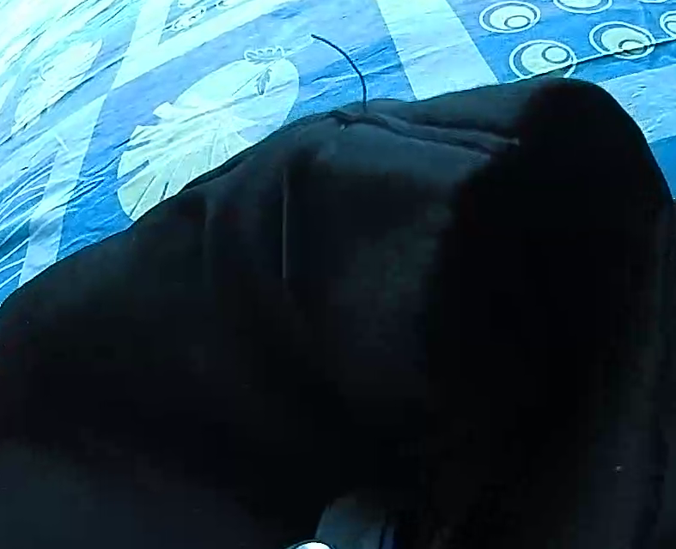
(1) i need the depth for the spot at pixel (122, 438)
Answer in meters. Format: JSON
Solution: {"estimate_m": 0.145}
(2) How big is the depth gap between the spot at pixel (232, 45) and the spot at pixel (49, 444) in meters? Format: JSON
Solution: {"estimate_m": 0.194}
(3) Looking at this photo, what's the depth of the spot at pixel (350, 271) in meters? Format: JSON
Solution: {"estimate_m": 0.099}
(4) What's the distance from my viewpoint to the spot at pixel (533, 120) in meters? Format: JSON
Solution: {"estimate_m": 0.093}
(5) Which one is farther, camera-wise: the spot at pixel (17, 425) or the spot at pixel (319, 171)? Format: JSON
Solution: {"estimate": "spot at pixel (17, 425)"}
